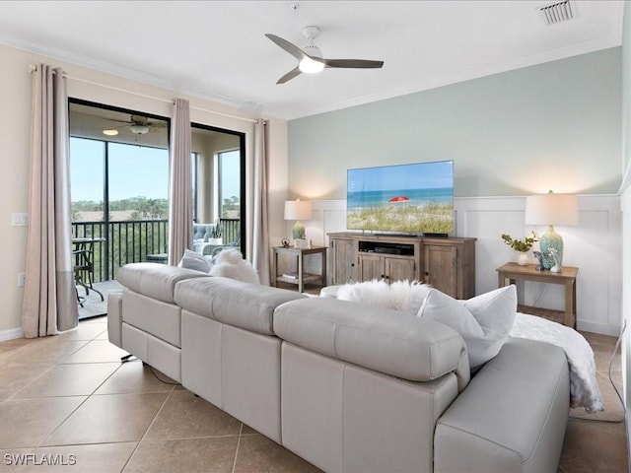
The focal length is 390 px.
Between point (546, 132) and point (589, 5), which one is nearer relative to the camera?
point (589, 5)

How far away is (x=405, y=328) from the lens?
1.21m

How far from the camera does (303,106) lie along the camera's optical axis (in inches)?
222

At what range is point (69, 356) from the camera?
300 centimetres

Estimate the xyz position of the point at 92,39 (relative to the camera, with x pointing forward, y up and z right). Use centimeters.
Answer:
(342, 174, -198)

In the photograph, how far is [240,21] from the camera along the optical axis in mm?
3111

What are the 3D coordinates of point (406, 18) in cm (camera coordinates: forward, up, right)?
(306, 173, 72)

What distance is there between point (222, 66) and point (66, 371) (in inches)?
124

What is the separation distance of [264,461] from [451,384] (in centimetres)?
98

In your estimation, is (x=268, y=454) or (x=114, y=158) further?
(x=114, y=158)

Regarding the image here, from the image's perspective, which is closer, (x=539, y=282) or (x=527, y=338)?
(x=527, y=338)

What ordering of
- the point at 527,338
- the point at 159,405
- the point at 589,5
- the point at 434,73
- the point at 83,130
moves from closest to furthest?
the point at 527,338, the point at 159,405, the point at 589,5, the point at 434,73, the point at 83,130

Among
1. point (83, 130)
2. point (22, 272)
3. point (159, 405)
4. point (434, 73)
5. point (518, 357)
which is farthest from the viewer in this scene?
point (83, 130)

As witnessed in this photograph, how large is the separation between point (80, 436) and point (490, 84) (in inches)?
178

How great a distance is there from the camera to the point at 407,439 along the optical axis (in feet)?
3.80

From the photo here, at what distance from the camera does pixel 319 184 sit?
5.73m

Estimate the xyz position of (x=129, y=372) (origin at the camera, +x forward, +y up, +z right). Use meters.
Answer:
(2.67, -0.94, -1.28)

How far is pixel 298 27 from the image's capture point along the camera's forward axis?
10.5 feet

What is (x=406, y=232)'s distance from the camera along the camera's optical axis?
454 centimetres

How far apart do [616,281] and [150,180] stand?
227 inches

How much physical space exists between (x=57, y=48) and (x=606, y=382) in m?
5.11

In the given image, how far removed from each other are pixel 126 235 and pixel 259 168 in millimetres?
2305

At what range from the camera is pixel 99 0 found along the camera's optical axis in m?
2.80
